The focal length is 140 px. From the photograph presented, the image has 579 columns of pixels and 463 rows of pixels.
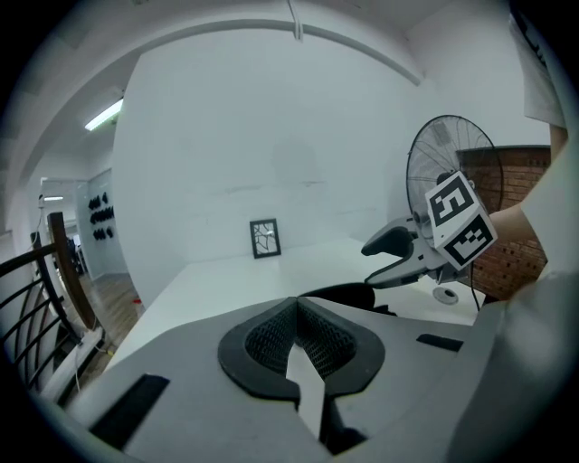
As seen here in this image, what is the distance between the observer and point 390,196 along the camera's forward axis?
70.4 cm

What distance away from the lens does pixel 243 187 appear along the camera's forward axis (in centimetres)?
52.9

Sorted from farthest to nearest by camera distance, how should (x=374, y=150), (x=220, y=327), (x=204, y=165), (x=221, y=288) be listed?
(x=374, y=150) → (x=204, y=165) → (x=221, y=288) → (x=220, y=327)

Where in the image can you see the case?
[348, 294]

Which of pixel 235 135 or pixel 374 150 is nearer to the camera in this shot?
pixel 235 135

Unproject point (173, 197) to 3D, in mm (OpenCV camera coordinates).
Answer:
(-505, -140, 460)

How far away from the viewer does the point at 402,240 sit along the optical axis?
0.637ft

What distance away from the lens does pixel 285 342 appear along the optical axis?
0.271ft

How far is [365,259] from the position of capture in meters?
0.433

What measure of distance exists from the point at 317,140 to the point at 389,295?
647 millimetres

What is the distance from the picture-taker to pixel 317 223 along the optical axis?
2.043 feet

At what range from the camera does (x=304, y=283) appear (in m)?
0.355

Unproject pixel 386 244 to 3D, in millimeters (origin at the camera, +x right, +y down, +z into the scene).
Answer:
(164, 24, 211)

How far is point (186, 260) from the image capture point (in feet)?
1.680

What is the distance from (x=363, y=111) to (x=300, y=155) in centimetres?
49.7

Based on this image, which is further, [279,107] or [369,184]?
[369,184]

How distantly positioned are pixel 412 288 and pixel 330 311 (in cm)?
32.3

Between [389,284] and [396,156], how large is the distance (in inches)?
36.22
